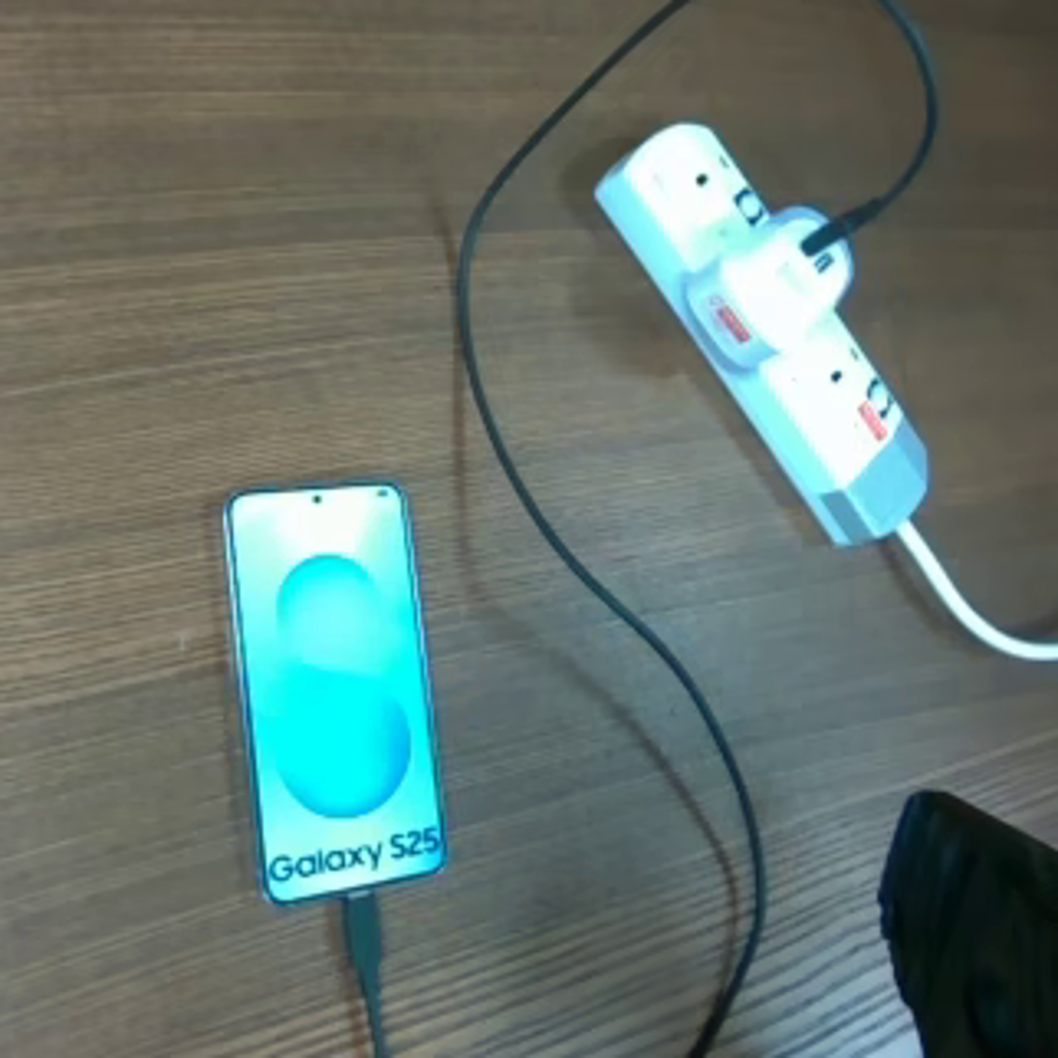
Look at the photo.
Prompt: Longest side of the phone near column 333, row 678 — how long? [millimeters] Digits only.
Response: 145

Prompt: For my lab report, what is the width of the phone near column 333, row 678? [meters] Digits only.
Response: 0.07

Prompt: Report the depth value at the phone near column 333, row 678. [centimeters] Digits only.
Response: 39

